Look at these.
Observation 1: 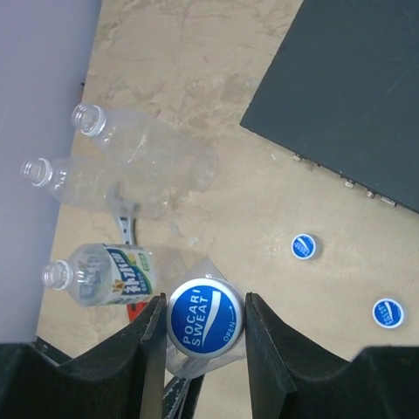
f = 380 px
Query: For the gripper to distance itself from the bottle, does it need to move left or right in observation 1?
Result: Right.
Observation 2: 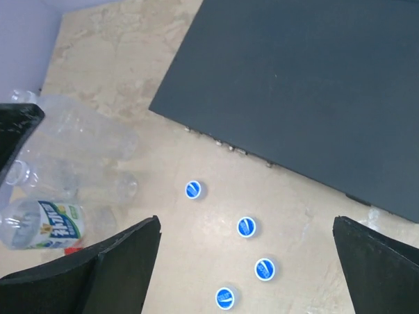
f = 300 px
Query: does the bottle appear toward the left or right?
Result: Left.
